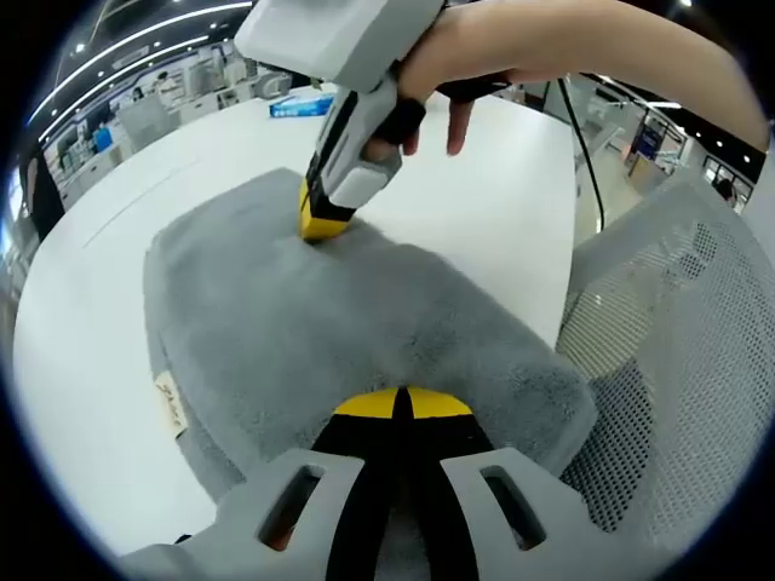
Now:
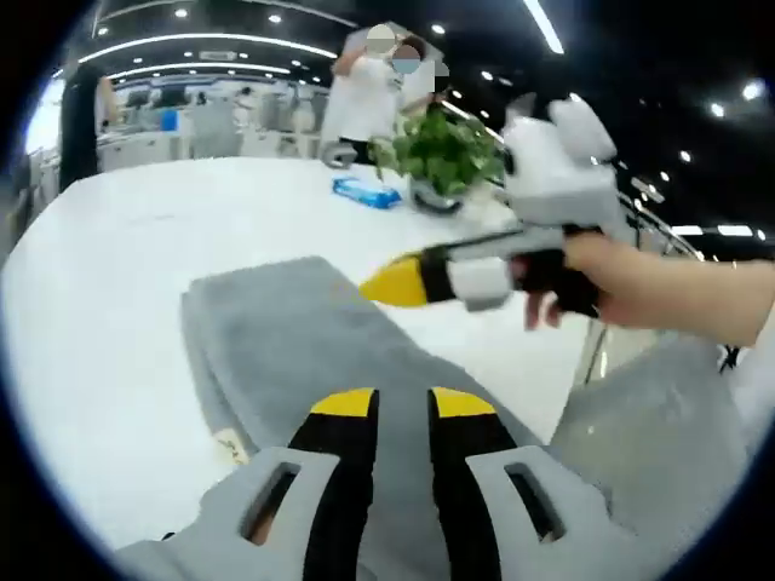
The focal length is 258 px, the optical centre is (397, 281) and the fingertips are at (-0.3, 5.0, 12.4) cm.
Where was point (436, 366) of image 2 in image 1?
[406, 252]
